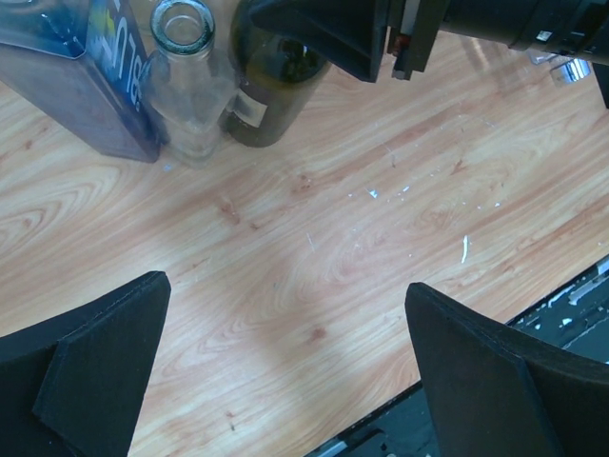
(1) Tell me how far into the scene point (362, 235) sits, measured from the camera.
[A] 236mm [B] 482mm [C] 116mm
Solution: [B] 482mm
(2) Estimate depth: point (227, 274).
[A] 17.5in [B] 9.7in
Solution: [A] 17.5in
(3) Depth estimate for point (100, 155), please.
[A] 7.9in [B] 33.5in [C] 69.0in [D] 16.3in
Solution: [D] 16.3in
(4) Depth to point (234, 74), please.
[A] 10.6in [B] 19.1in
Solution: [A] 10.6in
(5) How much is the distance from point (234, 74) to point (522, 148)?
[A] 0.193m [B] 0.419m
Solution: [B] 0.419m
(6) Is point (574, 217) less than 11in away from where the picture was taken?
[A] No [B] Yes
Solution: [A] No
